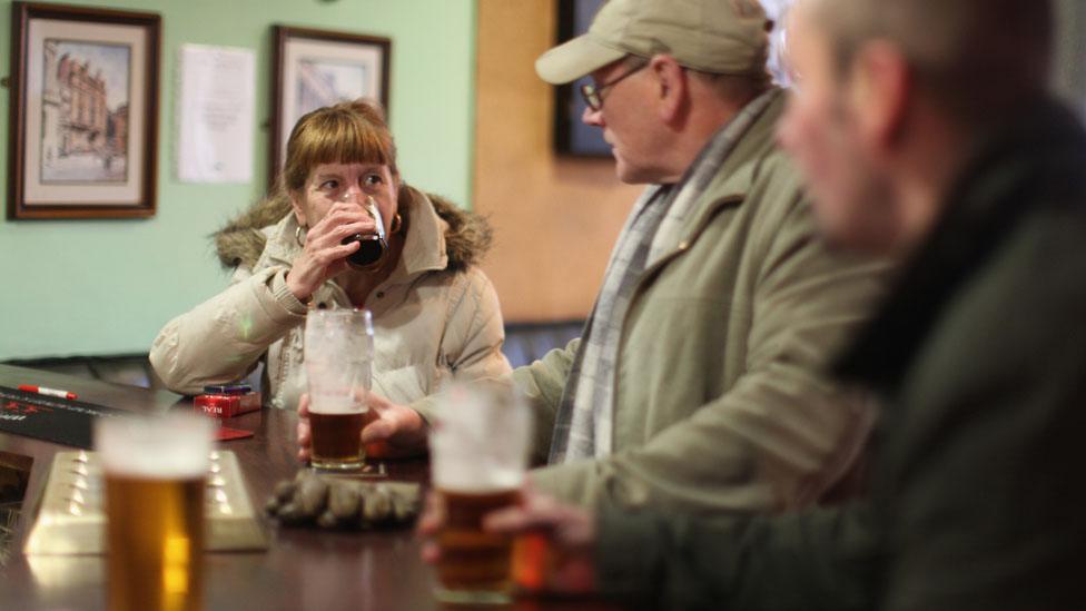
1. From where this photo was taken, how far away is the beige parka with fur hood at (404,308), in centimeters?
308.5 cm
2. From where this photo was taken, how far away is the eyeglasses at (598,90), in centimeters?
238.9 cm
